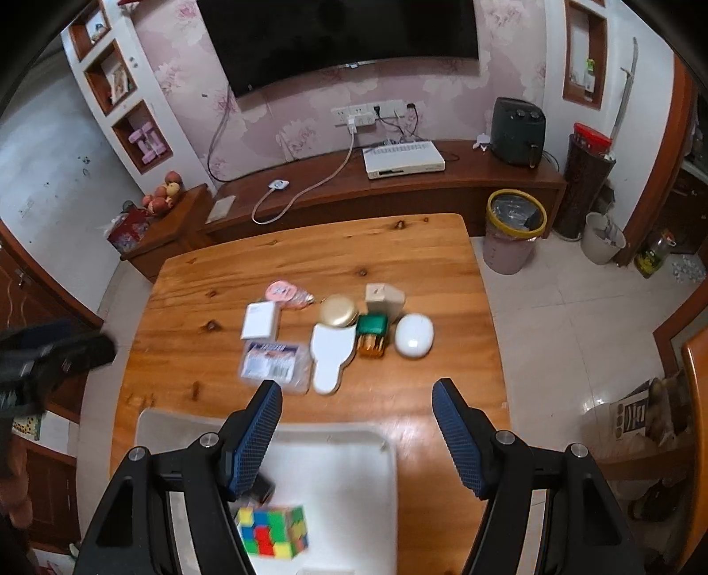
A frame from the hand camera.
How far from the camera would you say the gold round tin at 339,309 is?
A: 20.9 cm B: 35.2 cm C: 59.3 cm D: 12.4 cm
B
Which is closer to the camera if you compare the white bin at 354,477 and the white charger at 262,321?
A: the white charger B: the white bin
B
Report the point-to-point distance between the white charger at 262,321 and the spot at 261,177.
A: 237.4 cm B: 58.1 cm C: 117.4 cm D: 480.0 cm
C
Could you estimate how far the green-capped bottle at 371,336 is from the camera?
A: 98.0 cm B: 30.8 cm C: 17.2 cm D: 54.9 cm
B
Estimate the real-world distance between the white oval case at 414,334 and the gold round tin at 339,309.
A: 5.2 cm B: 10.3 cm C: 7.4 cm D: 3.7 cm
B
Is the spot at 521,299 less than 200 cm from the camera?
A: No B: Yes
B
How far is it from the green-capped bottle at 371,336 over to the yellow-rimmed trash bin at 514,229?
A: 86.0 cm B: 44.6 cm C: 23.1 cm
A
